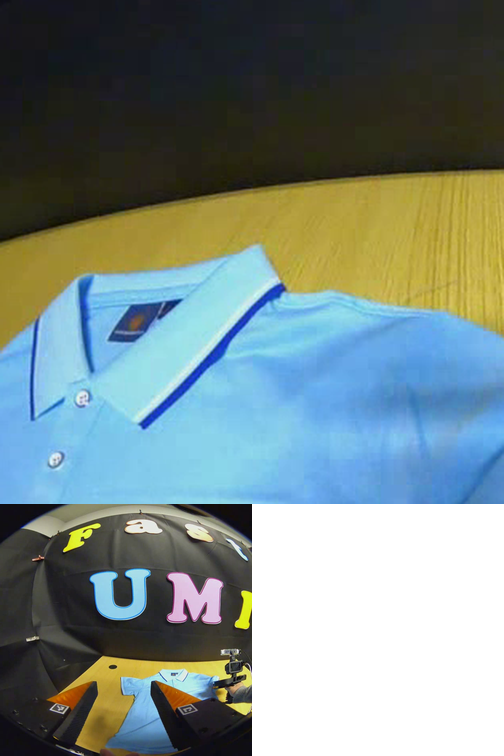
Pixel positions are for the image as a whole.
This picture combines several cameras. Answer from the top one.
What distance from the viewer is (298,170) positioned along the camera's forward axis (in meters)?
0.396

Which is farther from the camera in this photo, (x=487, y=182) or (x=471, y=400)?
(x=487, y=182)

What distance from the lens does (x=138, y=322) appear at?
1.011 ft

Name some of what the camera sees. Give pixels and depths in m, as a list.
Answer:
- light blue shirt (215, 489): 0.186 m

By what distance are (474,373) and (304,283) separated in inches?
4.99

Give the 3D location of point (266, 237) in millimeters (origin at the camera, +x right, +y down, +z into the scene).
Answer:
(10, -11, 354)

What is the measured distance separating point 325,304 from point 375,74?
0.168 meters

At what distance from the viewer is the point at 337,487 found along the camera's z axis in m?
0.169

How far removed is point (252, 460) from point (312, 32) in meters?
0.266

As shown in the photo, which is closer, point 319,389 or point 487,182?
point 319,389

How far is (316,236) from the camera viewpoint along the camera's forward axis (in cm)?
33.4

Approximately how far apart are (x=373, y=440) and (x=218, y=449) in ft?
0.221

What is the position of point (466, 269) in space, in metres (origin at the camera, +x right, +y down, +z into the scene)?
(0.113, 0.010, 0.255)

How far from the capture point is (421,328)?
0.717ft

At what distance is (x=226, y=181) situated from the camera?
42.1cm

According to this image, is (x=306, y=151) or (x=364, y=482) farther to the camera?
(x=306, y=151)

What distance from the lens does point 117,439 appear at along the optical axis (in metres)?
0.225

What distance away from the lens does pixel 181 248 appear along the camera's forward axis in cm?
38.2
